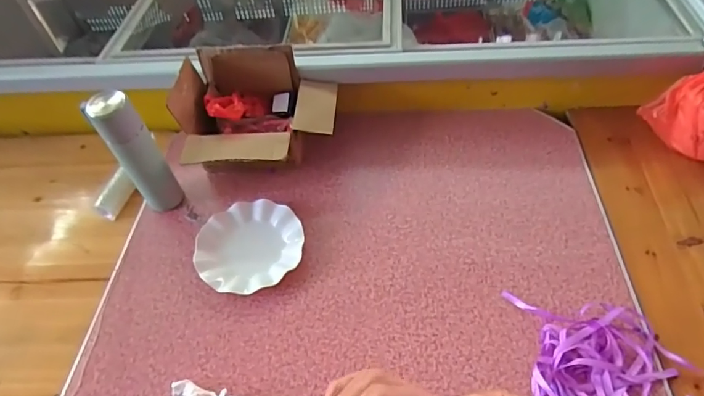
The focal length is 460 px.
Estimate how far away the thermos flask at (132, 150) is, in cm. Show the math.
Edges: (96, 93), (177, 206)
Actual size: about 23.8 cm
Apparent size = sqrt((177 - 96)^2 + (206 - 93)^2) = 139 px
Depth = focal length * actual size / apparent size = 460 * 23.8 / 139 = 78.8 cm
